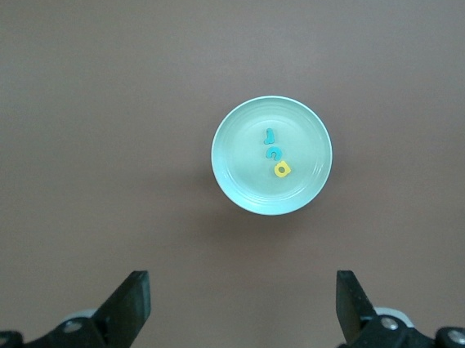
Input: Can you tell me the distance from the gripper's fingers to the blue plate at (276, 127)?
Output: about 38.6 centimeters
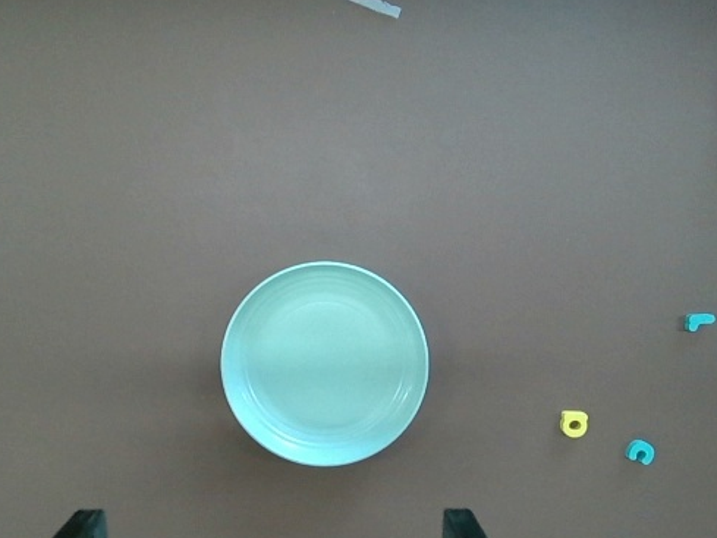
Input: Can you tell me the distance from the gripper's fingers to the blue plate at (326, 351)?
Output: about 39.8 centimeters
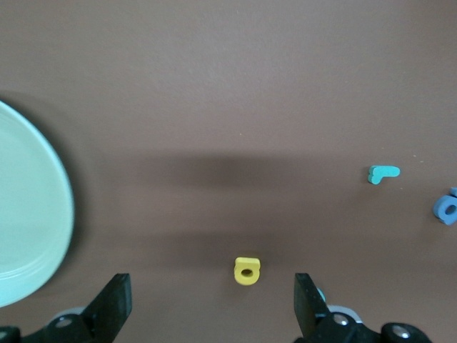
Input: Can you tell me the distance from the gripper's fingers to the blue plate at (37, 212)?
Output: about 19.0 centimeters
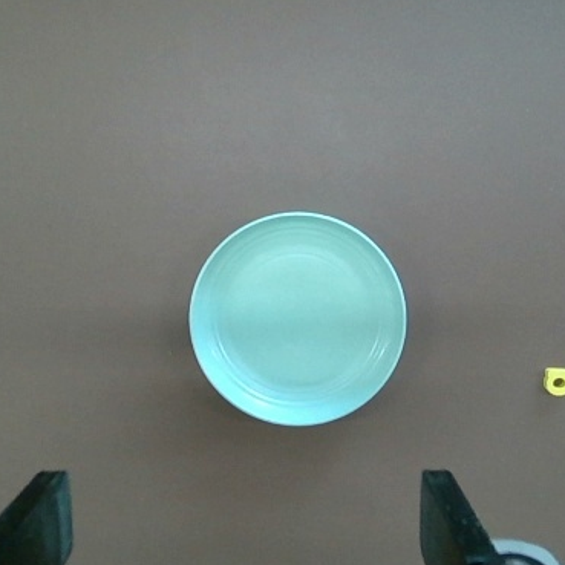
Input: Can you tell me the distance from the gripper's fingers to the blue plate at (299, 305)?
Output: about 39.8 centimeters
